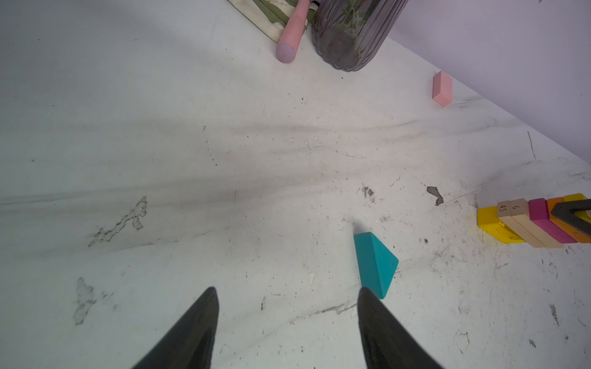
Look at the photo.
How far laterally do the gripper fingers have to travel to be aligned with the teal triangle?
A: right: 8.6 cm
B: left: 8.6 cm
A
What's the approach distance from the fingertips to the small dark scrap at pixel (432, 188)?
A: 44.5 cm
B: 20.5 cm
B
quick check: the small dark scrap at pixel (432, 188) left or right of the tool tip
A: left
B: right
B
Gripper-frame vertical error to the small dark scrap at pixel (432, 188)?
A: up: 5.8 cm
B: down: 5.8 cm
B
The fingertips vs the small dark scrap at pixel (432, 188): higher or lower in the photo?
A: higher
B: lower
B
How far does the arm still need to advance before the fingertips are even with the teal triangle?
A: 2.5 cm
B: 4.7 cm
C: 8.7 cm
C
